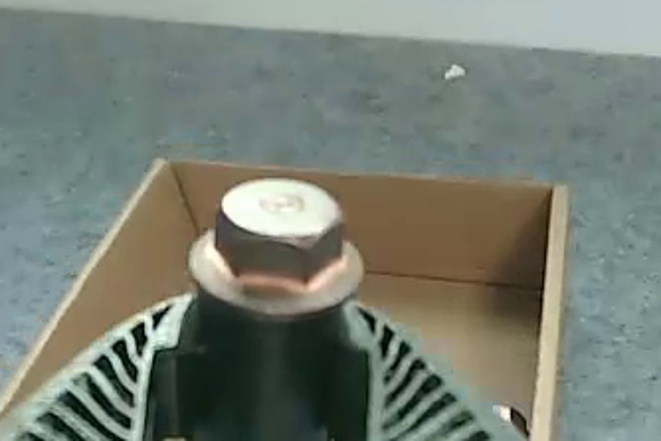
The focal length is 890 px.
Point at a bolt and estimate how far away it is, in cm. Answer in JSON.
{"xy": [280, 226], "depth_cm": 10.4}
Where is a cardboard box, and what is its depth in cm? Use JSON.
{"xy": [464, 256], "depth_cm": 32.6}
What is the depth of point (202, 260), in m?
0.110
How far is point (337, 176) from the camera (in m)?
0.321
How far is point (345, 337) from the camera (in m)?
0.114
